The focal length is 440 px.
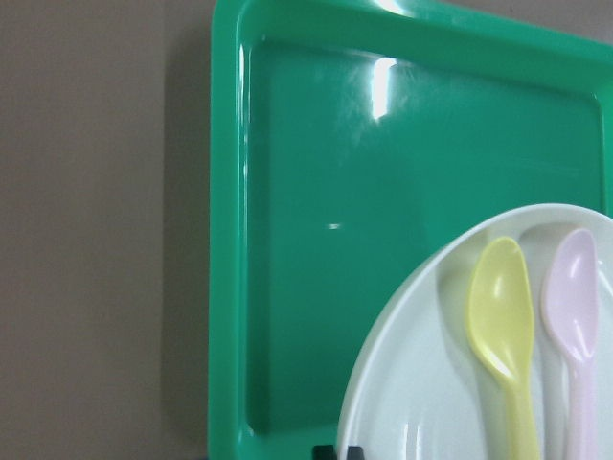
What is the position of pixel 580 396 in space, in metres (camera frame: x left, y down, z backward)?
(-0.123, 0.074, -0.198)

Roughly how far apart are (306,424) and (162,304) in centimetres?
10.7

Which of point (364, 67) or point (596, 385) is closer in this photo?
point (596, 385)

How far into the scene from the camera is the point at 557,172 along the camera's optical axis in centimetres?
32.6

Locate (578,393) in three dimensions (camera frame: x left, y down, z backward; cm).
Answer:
(-12.2, 7.2, -19.8)

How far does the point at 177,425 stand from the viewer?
23.8 centimetres

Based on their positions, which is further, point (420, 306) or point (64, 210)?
point (64, 210)

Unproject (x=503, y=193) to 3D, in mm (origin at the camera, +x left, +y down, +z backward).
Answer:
(-137, -27, -309)

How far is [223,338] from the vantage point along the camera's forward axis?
0.211 m

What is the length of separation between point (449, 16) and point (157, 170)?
18.7 centimetres

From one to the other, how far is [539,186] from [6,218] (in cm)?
33.0

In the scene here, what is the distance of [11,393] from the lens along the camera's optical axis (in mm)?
211

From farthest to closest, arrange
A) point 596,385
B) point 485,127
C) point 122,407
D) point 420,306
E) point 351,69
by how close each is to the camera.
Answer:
1. point 485,127
2. point 351,69
3. point 122,407
4. point 596,385
5. point 420,306

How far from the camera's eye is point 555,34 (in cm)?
28.3

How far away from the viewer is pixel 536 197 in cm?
31.9

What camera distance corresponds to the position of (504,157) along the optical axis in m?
0.310

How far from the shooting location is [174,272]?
23.7 centimetres

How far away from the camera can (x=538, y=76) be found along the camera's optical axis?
0.310m

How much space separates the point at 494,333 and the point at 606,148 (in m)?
0.234

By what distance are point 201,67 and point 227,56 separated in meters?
0.028

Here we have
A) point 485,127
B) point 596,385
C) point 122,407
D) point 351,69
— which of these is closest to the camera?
point 596,385

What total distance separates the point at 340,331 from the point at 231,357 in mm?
77

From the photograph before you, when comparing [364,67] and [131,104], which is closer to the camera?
[131,104]
